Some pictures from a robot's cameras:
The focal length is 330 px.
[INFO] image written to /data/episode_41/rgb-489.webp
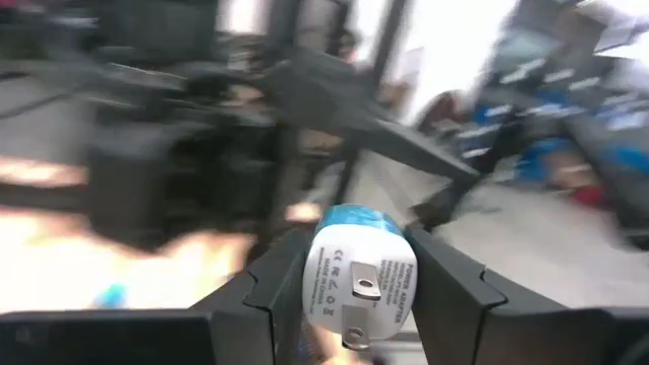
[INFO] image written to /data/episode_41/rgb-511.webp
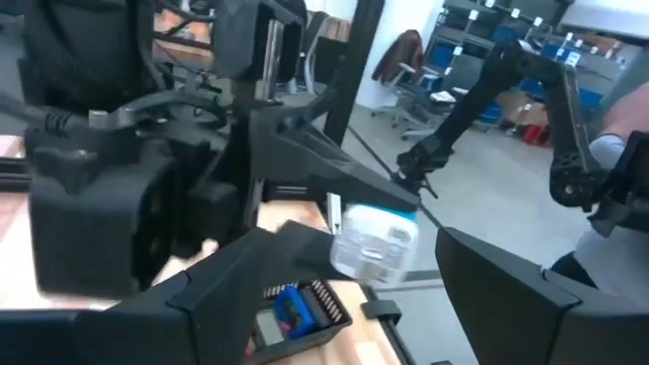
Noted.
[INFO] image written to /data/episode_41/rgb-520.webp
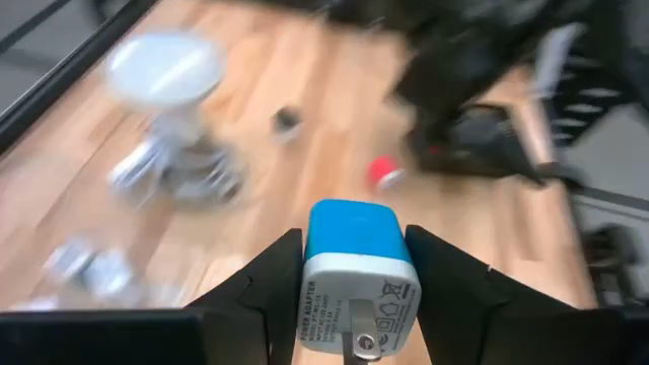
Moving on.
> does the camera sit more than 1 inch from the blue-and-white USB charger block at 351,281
yep
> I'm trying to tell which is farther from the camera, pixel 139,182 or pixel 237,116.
pixel 237,116
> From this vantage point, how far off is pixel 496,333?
2.2 inches
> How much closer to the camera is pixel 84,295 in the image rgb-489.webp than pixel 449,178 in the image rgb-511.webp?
128.9 inches
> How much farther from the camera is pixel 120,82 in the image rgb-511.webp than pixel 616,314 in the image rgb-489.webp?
5.1 inches
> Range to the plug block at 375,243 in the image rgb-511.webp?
5.8 inches
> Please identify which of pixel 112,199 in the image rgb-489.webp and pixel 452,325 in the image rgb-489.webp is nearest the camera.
pixel 452,325 in the image rgb-489.webp
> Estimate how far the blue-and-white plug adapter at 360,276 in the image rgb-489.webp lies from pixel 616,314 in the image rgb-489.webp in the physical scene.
2.1 inches
